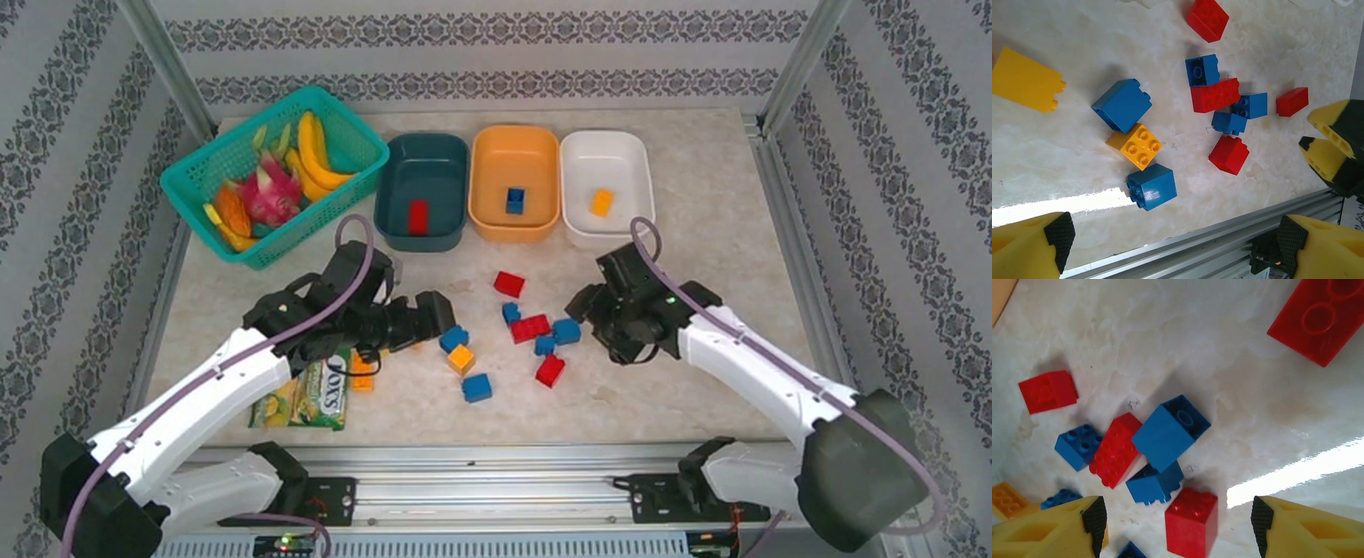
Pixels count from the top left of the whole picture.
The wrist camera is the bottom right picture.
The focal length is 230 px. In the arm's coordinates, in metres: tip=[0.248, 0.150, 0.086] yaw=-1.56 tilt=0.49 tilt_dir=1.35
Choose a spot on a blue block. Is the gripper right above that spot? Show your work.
Blue block: at (1169, 431)
Where the gripper would land: (1231, 437)
Gap right in the picture ≈ -0.031 m
Gap up in the picture ≈ 0.010 m
Picture right, in the arm's axes = (cos(yaw), sin(yaw)) = (cos(-1.56), sin(-1.56)) = (0.011, -1.000)
Picture up, in the arm's axes = (-sin(yaw), cos(yaw)) = (1.000, 0.011)
Move = gap right · picture right + gap up · picture up = -0.031 · (0.011, -1.000) + 0.010 · (1.000, 0.011) = (0.010, 0.031) m
Goal = tip + move = (0.248, 0.150) + (0.010, 0.031) = (0.258, 0.181) m
Length of the move = √(0.010² + 0.031²) = 0.033 m
Lined up (within 0.02 m)? 0.033 ≥ 0.02, so no
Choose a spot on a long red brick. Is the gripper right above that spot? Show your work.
Long red brick: at (1115, 449)
Where the gripper would land: (1231, 437)
Gap right in the picture ≈ -0.086 m
Gap up in the picture ≈ -0.019 m
Picture right, in the arm's axes = (cos(yaw), sin(yaw)) = (cos(-1.56), sin(-1.56)) = (0.011, -1.000)
Picture up, in the arm's axes = (-sin(yaw), cos(yaw)) = (1.000, 0.011)
Move = gap right · picture right + gap up · picture up = -0.086 · (0.011, -1.000) + (-0.019) · (1.000, 0.011) = (-0.020, 0.086) m
Goal = tip + move = (0.248, 0.150) + (-0.020, 0.086) = (0.228, 0.236) m
Length of the move = √((-0.020)² + 0.086²) = 0.088 m
Lined up (within 0.02 m)? 0.088 ≥ 0.02, so no
